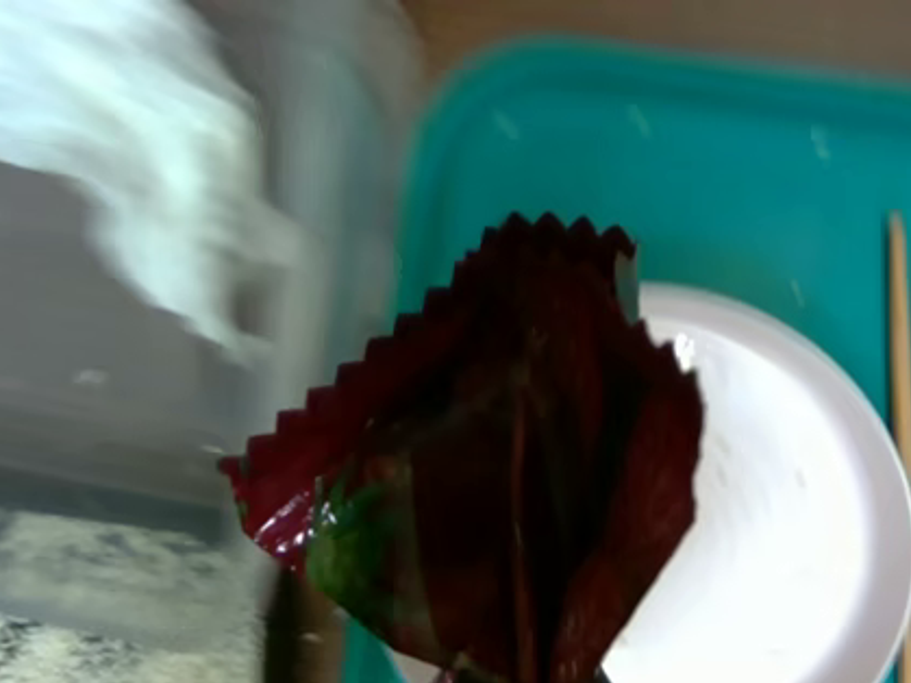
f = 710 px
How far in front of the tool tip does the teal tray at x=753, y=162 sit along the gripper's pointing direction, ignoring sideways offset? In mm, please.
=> Approx. 174 mm
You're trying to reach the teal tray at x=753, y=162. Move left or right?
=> Right
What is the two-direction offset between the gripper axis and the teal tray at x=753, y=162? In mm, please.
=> 73 mm right, 38 mm up
